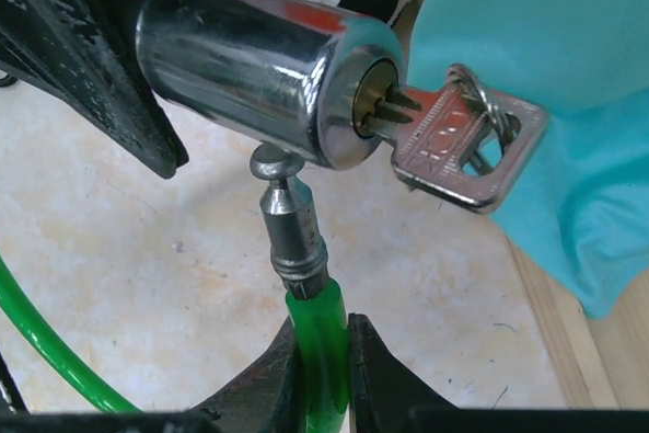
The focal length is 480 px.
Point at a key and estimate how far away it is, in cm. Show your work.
Position in the image: (438, 126)
Edges: (420, 189), (477, 80)
Apparent size = √((477 − 420)² + (189 − 80)²) = 123 px
Real size ≈ 1.6 cm
Distance = focal length × real size / apparent size = 480 × 1.6 / 123 = 6.2 cm
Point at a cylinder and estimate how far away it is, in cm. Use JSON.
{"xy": [258, 56], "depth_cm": 6.3}
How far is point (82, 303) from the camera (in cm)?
37.1
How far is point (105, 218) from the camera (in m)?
0.372
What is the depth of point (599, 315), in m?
0.313
